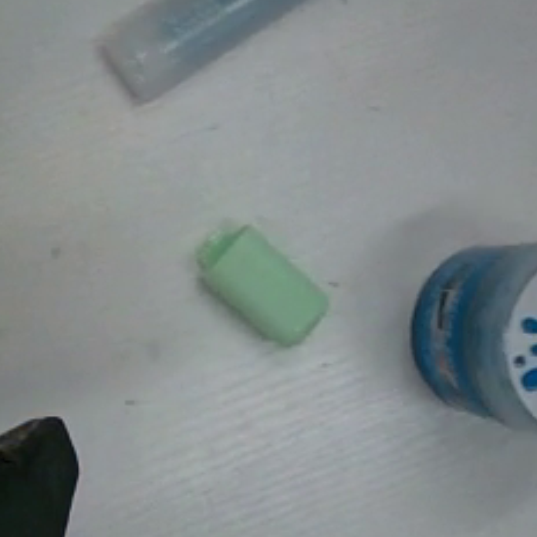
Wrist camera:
[request] In the real world, how wide is the green cap at column 244, row 269? Reply in plain English.
[reply] Looks like 2.4 cm.
[request] What depth does the camera see the green cap at column 244, row 269 at? Reply in plain English.
[reply] Depth: 29.6 cm.
[request] The green cap at column 244, row 269, length end to end? Reply in plain English.
[reply] Around 4.6 cm long.
